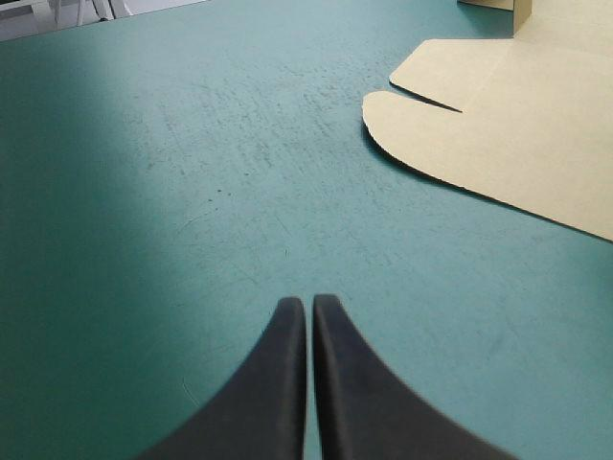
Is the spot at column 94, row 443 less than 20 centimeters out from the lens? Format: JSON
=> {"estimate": false}
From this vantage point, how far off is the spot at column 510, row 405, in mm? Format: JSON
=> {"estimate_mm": 268}
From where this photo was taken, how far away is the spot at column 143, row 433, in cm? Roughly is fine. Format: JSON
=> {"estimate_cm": 27}
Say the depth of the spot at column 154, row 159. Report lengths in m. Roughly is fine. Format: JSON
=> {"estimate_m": 0.45}
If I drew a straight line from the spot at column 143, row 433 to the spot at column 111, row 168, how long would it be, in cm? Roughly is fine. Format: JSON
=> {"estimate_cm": 25}
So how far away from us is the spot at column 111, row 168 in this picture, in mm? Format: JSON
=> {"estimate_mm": 439}
